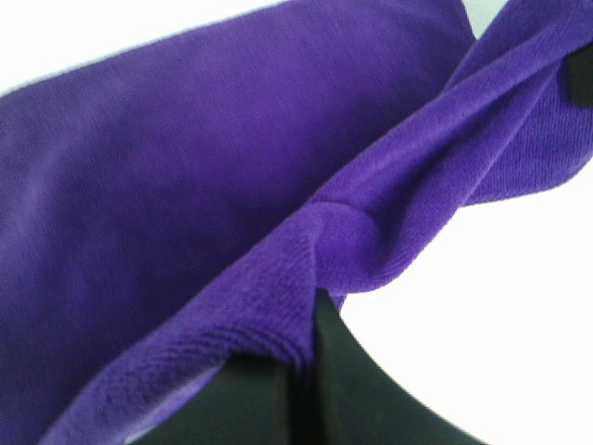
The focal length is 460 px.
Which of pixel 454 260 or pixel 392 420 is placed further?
pixel 454 260

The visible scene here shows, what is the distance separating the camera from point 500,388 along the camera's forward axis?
0.831 ft

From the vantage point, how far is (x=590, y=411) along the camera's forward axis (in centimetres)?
26.8

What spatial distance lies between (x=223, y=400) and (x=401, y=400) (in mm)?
27

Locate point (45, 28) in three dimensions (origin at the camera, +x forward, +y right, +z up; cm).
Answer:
(21.2, -11.4, 8.0)

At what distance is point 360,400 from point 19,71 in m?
0.208

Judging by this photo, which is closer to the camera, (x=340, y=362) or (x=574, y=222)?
(x=340, y=362)

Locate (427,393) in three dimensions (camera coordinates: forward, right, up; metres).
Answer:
(0.240, 0.069, -0.100)

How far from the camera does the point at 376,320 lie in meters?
0.238

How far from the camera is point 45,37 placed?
211 millimetres

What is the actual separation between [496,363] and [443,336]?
36 mm

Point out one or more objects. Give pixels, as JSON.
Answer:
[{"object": "towel", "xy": [184, 158]}]

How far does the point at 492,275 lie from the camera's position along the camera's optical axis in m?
0.265

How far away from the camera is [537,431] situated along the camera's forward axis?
0.256 m

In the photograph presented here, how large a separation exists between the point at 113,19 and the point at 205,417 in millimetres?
211

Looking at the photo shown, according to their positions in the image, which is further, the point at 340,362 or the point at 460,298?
the point at 460,298

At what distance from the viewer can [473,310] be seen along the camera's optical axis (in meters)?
0.257

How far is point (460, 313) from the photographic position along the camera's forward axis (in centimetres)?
25.4
